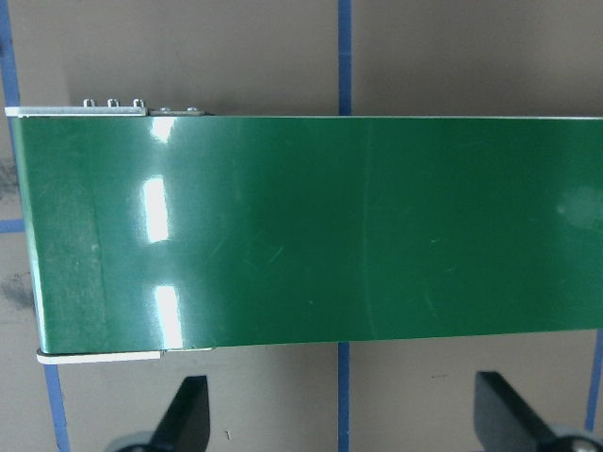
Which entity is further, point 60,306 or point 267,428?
point 267,428

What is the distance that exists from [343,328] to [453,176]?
12.4 cm

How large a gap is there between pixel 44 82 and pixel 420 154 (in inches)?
10.57

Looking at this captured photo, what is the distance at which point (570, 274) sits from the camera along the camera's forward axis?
304 millimetres

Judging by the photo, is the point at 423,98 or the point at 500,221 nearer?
the point at 500,221

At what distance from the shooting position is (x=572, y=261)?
0.30 meters

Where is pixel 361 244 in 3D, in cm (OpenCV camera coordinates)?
(3.6, 1.4, 28.6)

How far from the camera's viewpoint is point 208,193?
27.1cm

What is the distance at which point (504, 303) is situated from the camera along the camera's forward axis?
301 millimetres

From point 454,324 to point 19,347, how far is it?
0.34 metres

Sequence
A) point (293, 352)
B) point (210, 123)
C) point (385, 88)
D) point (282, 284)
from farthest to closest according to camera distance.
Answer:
point (293, 352), point (385, 88), point (282, 284), point (210, 123)

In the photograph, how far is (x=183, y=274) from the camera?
0.28 meters

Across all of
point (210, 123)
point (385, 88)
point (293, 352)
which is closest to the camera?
point (210, 123)

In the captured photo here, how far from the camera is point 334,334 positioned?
293 millimetres

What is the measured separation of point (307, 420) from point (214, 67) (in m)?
0.30

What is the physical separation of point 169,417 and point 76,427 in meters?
0.32

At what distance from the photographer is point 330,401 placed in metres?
0.38

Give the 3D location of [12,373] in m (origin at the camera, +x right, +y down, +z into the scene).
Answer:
(-0.238, 0.121, 0.350)

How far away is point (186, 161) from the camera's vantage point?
10.45 inches

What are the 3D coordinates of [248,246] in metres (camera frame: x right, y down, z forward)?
(-0.037, 0.015, 0.279)

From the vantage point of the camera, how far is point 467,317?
11.80 inches

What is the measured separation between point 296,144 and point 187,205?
3.04 inches
